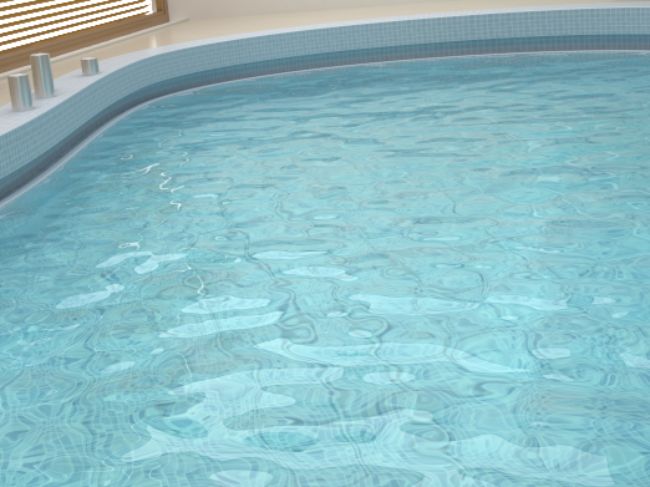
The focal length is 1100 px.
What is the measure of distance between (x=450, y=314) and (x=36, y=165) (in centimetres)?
327

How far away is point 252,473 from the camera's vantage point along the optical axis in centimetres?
253

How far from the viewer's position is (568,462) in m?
2.49

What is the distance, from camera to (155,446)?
269cm

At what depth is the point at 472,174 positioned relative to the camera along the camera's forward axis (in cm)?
509

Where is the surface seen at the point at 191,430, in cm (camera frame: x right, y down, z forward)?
(-33, 46, 276)

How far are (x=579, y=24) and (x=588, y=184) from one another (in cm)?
419

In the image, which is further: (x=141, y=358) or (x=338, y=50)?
(x=338, y=50)

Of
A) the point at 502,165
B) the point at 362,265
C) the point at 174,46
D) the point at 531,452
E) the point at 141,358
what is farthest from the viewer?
the point at 174,46

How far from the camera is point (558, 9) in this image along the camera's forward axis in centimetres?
864

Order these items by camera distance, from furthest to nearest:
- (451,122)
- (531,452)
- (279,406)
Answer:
1. (451,122)
2. (279,406)
3. (531,452)

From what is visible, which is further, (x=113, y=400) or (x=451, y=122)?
(x=451, y=122)

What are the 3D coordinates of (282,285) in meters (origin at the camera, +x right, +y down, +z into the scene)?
(-0.15, 0.14, 3.78)

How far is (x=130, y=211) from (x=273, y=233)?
87cm

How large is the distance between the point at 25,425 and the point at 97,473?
378mm

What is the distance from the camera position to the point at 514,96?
6.99 metres

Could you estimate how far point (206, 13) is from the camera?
38.8 ft

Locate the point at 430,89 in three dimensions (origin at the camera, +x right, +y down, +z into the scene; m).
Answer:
(0.71, -1.05, 7.55)

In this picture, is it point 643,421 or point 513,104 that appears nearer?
point 643,421

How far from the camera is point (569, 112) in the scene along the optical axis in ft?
20.8

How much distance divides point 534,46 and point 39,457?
698 cm

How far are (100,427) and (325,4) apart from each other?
922cm

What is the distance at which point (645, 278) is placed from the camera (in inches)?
141
